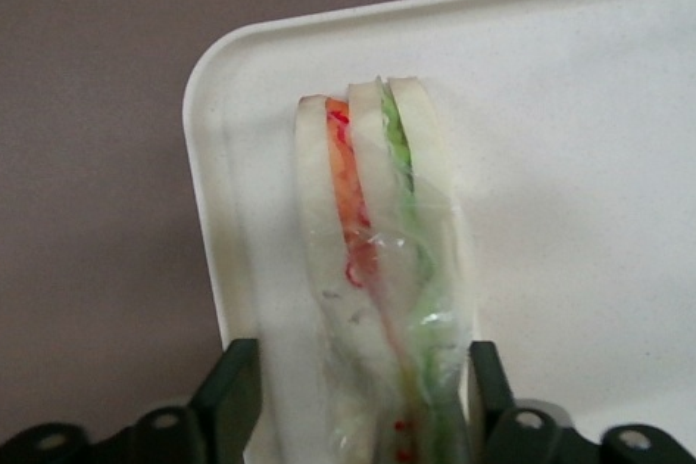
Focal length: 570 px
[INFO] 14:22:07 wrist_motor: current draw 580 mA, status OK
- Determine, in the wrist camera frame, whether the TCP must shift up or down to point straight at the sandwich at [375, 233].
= up
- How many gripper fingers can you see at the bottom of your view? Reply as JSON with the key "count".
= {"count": 2}
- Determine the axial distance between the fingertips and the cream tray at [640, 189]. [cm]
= 5.7
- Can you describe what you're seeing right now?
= I see a plastic-wrapped white-bread sandwich with red and green fillings on an off-white tray, between my two black gripper fingers.
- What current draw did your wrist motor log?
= 580 mA
